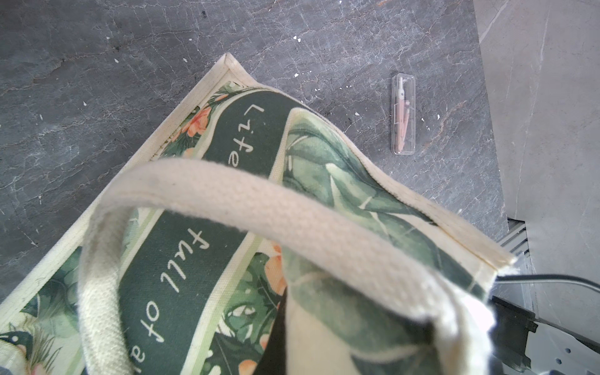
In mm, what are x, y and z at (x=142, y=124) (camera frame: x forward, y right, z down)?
(253, -190, -64)

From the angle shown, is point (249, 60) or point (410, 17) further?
point (410, 17)

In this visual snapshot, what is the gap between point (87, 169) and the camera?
23.6cm

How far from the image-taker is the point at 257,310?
117 mm

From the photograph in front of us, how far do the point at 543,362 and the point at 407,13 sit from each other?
56.4 cm

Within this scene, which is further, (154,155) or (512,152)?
(512,152)

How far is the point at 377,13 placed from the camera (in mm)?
379

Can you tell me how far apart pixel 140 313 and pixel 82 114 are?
0.766ft

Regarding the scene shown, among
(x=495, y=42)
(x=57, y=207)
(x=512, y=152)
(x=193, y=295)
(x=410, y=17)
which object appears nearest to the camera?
(x=193, y=295)

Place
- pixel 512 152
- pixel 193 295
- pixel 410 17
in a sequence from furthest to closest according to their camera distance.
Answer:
1. pixel 512 152
2. pixel 410 17
3. pixel 193 295

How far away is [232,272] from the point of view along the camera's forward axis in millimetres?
118

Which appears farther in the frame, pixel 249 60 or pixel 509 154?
pixel 509 154

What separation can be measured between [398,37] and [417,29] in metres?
0.057

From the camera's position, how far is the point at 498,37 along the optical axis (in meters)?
0.487

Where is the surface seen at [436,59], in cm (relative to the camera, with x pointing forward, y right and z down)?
(43.7, 28.7, -23.7)

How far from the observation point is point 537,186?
0.523 m

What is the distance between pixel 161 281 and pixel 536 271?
34.73 inches

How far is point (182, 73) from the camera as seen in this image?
26.8 centimetres

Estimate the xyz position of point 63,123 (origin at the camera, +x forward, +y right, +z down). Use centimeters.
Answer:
(22.8, -25.6, -5.8)

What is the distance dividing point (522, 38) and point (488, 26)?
0.074 m

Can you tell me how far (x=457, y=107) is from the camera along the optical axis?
0.464 m

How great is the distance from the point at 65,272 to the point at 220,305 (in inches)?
8.65

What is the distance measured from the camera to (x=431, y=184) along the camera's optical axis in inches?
17.15
